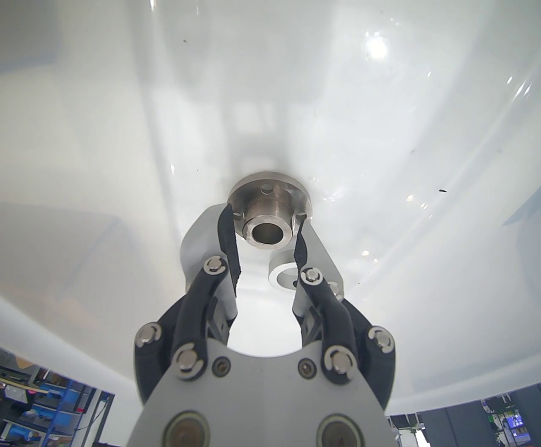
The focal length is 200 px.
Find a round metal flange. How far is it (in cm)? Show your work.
Position in the image: (267, 202)
Endpoints: (242, 236), (293, 178)
Size in pixels = √((293 − 242)² + (236 − 178)²) = 77 px
Real size ≈ 4.8 cm
Depth = focal length × real size ÷ size in pixels = 200 × 4.8 ÷ 77 = 12.5 cm
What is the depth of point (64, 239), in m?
0.173
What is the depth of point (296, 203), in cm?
12.7
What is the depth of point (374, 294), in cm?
21.5
